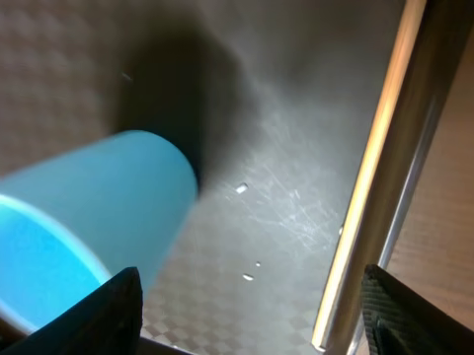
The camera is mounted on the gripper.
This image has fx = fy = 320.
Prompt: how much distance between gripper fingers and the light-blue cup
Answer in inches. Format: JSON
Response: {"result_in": 2.4}

